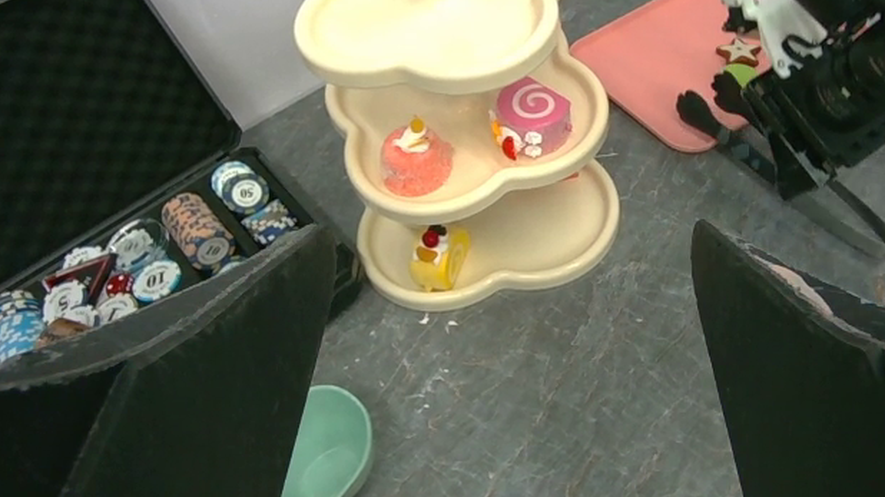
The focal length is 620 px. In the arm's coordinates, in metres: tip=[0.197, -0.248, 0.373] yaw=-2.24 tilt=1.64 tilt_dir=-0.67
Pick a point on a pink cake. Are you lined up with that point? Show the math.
Pink cake: pixel (532, 123)
Going straight down, the gripper lands: below the picture
Error right in the picture ≈ -0.005 m
Error up in the picture ≈ 0.248 m
Picture right, in the arm's axes = (cos(yaw), sin(yaw)) = (cos(-2.24), sin(-2.24)) = (-0.620, -0.784)
Picture up, in the arm's axes = (-sin(yaw), cos(yaw)) = (0.784, -0.620)
Move = error right × picture right + error up × picture up = -0.005 × (-0.620, -0.784) + 0.248 × (0.784, -0.620) = (0.198, -0.150) m
Target = tip + move = (0.197, -0.248) + (0.198, -0.150) = (0.395, -0.398) m
Length of the move = √(0.198² + (-0.150)²) = 0.248 m
Lined up (within 0.02 m)? 0.248 ≥ 0.02, so no
